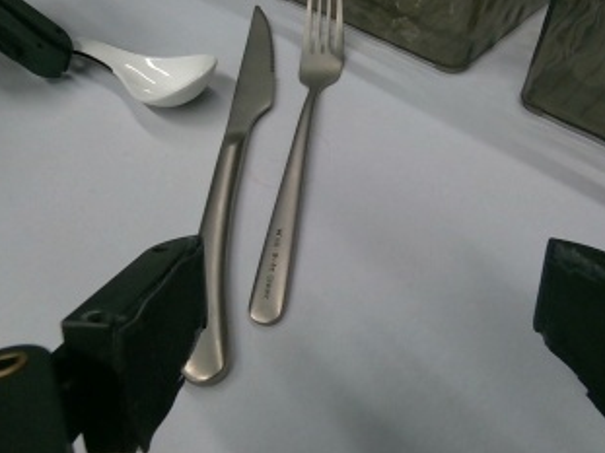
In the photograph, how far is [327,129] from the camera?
20.4 cm

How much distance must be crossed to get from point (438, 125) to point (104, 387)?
0.18m

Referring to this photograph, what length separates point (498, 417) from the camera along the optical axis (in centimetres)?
12.2

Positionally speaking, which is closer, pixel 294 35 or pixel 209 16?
pixel 294 35

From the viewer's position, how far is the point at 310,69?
0.756 ft

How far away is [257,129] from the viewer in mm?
211

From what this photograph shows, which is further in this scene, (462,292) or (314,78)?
(314,78)

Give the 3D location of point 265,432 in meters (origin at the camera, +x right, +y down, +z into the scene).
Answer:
(-0.011, 0.063, 0.131)

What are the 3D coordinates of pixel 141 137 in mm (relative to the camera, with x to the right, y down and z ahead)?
(-82, -46, 221)

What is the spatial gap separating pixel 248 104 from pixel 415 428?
0.549 feet

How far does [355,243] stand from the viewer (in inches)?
6.48

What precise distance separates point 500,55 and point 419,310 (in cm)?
15.5

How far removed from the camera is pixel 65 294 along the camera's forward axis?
17.2cm

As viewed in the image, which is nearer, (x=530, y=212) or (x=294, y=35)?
(x=530, y=212)

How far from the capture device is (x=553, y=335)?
87 millimetres

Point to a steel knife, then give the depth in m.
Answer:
(234,175), 0.190 m

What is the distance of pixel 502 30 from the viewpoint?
22.0cm

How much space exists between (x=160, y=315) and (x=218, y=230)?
10.2cm
